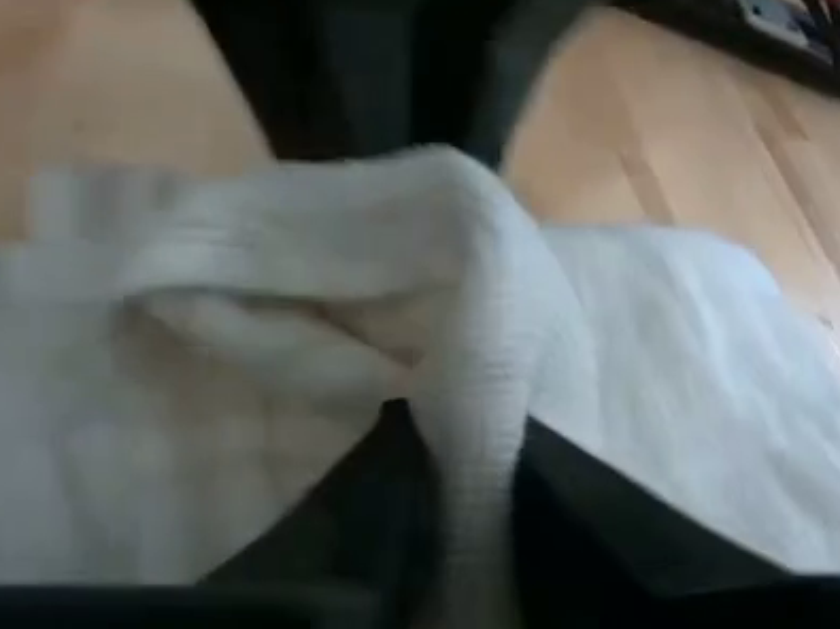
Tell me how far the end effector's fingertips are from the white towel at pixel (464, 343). The white towel at pixel (464, 343) is 25 mm away.
